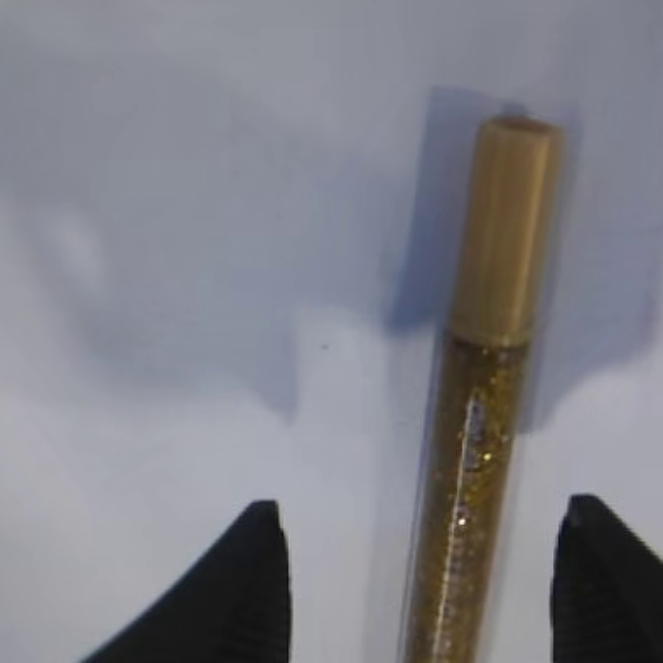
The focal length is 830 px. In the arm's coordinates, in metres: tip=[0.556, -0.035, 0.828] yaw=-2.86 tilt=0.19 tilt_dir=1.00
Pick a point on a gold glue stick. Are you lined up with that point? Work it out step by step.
Gold glue stick: at (517, 150)
Going straight down, the gripper lands at: (433, 435)
Error right in the picture ≈ 0.011 m
Error up in the picture ≈ 0.048 m
Picture right, in the arm's axes = (cos(yaw), sin(yaw)) = (cos(-2.86), sin(-2.86)) = (-0.961, -0.278)
Picture up, in the arm's axes = (-sin(yaw), cos(yaw)) = (0.278, -0.961)
Move = error right × picture right + error up × picture up = 0.011 × (-0.961, -0.278) + 0.048 × (0.278, -0.961) = (0.003, -0.049) m
Goal = tip + move = (0.556, -0.035) + (0.003, -0.049) = (0.559, -0.084) m
Length of the move = √(0.003² + (-0.049)²) = 0.049 m
Lined up (within 0.02 m)? 0.049 ≥ 0.02, so no
